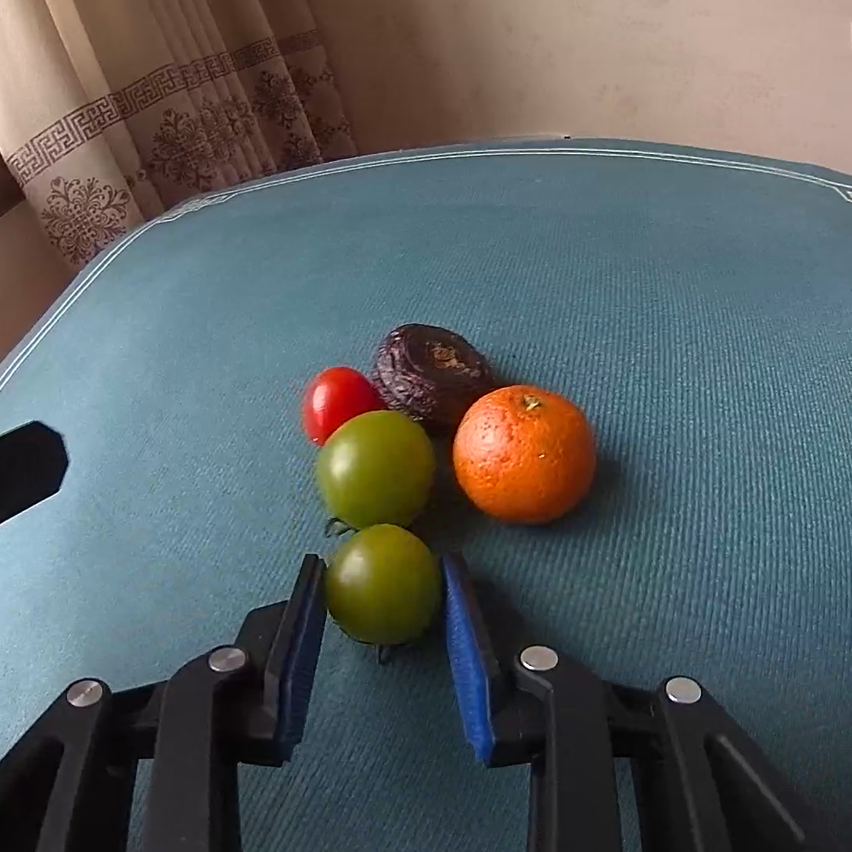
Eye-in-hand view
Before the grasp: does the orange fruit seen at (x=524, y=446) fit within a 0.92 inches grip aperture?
No
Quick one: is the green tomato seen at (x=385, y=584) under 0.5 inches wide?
No
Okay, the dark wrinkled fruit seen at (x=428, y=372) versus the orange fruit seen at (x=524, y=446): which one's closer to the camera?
The orange fruit
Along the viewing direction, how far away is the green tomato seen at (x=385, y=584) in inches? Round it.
4 inches
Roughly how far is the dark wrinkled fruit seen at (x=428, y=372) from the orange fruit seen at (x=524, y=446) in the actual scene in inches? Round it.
2 inches
